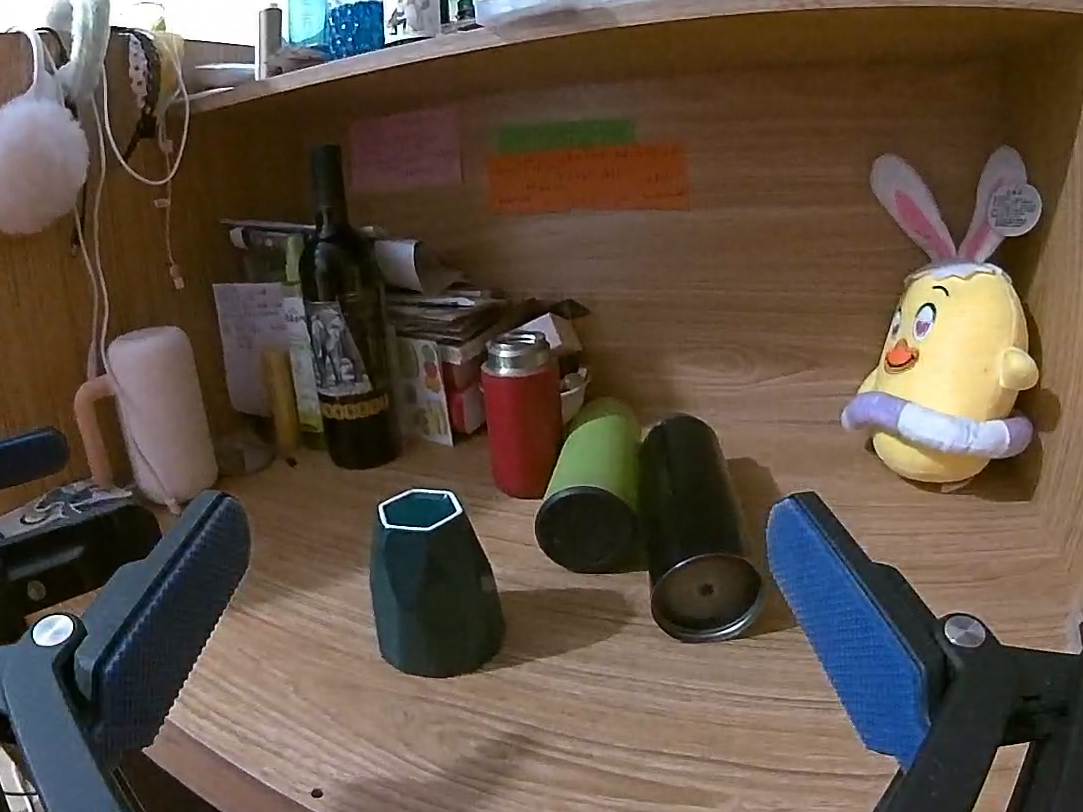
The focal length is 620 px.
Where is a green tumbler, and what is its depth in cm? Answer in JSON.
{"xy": [586, 526], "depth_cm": 37.7}
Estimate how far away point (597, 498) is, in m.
0.370
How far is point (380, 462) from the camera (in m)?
0.571
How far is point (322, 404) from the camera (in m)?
0.556
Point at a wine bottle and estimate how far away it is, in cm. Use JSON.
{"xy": [342, 287], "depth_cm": 52.8}
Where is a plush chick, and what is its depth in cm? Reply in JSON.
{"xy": [958, 359], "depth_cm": 36.0}
